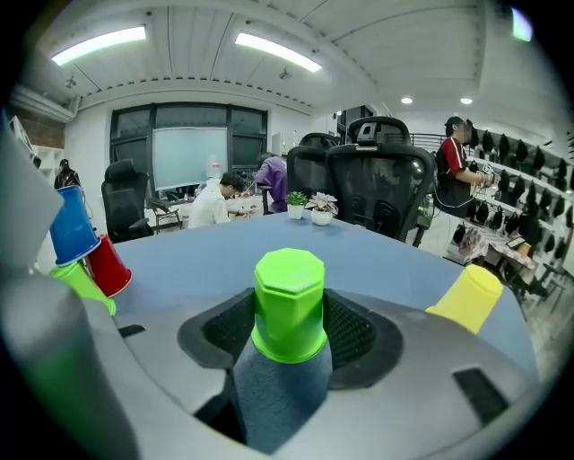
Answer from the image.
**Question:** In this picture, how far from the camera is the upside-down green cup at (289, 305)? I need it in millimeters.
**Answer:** 79mm

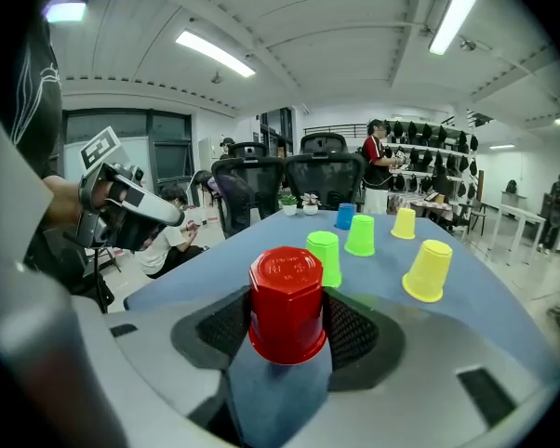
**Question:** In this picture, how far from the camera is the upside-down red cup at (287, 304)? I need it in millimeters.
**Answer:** 72mm

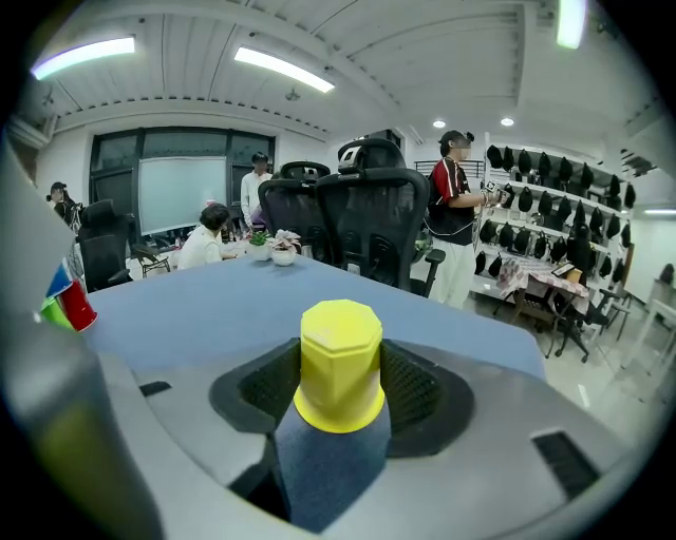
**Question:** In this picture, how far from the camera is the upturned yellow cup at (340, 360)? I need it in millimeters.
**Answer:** 79mm

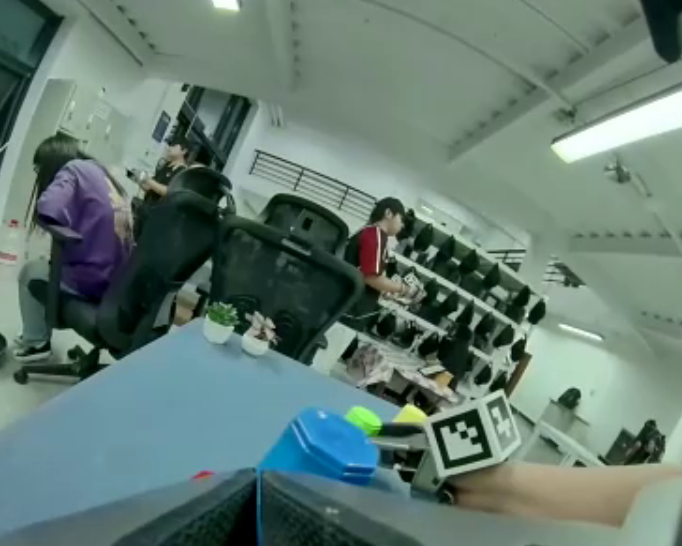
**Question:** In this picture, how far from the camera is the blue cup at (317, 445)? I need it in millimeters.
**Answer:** 111mm

